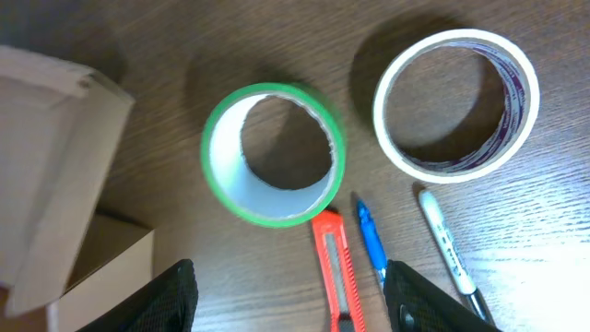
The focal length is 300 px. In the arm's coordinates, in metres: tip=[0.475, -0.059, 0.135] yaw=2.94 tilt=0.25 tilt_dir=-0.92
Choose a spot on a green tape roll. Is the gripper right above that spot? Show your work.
Green tape roll: pixel (273, 207)
Spot straight below the gripper: (321, 185)
Error right in the image ≈ -0.034 m
Error up in the image ≈ -0.022 m
Image right, in the arm's axes = (cos(yaw), sin(yaw)) = (cos(2.94), sin(2.94)) = (-0.980, 0.200)
Image up, in the arm's axes = (-sin(yaw), cos(yaw)) = (-0.200, -0.980)
Move = error right · image right + error up · image up = -0.034 · (-0.980, 0.200) + (-0.022) · (-0.200, -0.980) = (0.038, 0.015) m
New position = tip + move = (0.475, -0.059) + (0.038, 0.015) = (0.513, -0.044) m
Distance to move = √(0.038² + 0.015²) = 0.041 m
Lined up (within 0.02 m)? 0.041 ≥ 0.02, so no
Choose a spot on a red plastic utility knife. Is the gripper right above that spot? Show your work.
Red plastic utility knife: pixel (330, 243)
Spot straight below the gripper: (321, 185)
Error right in the image ≈ 0.004 m
Error up in the image ≈ -0.063 m
Image right, in the arm's axes = (cos(yaw), sin(yaw)) = (cos(2.94), sin(2.94)) = (-0.980, 0.200)
Image up, in the arm's axes = (-sin(yaw), cos(yaw)) = (-0.200, -0.980)
Move = error right · image right + error up · image up = 0.004 · (-0.980, 0.200) + (-0.063) · (-0.200, -0.980) = (0.009, 0.063) m
New position = tip + move = (0.475, -0.059) + (0.009, 0.063) = (0.484, 0.004) m
Distance to move = √(0.009² + 0.063²) = 0.064 m
Lined up (within 0.02 m)? 0.064 ≥ 0.02, so no
